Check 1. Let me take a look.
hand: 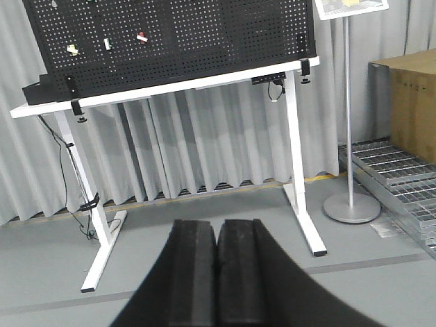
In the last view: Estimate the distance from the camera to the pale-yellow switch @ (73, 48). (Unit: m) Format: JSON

{"answer_m": 1.23}

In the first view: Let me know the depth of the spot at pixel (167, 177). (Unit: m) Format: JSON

{"answer_m": 2.18}

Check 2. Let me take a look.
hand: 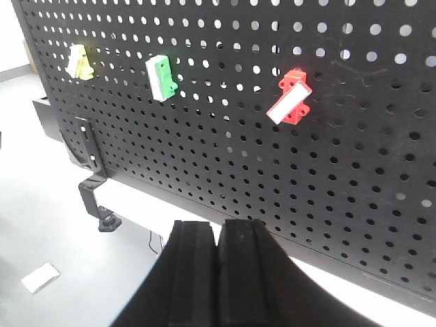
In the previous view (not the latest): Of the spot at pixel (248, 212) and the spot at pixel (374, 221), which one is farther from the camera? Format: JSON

{"answer": "spot at pixel (248, 212)"}

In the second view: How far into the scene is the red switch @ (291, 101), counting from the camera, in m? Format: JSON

{"answer_m": 0.24}

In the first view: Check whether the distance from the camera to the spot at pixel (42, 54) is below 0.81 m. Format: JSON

{"answer": false}

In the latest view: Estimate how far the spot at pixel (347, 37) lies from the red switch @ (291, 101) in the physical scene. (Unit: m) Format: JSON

{"answer_m": 0.05}

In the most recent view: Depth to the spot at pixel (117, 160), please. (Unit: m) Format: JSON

{"answer_m": 0.46}

